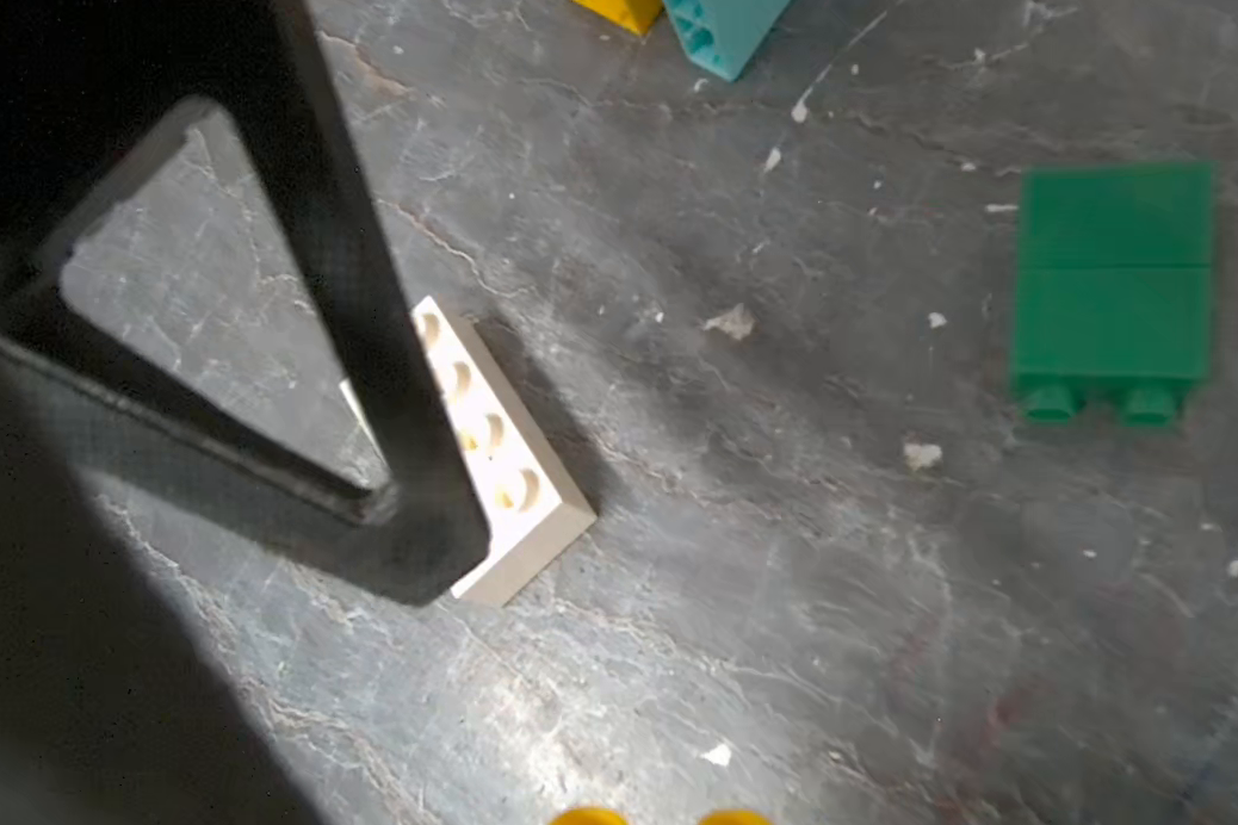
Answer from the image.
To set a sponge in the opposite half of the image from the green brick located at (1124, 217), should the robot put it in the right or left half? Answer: left
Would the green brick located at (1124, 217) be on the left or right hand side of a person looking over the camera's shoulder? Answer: right
